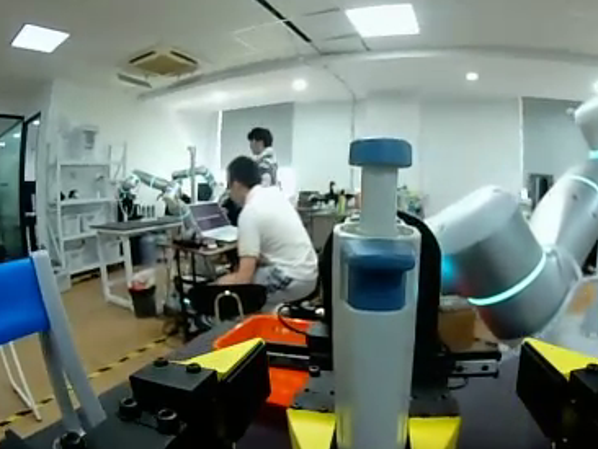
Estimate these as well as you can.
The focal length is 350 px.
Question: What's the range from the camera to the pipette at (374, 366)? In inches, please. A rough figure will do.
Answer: About 3 in

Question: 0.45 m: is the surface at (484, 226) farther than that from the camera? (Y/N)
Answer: N

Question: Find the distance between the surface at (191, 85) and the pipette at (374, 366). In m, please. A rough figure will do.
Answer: About 5.05 m

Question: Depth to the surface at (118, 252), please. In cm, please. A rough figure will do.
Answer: About 451 cm

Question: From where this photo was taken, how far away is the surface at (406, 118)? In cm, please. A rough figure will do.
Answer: About 490 cm

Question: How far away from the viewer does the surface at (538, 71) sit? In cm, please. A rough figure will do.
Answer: About 304 cm

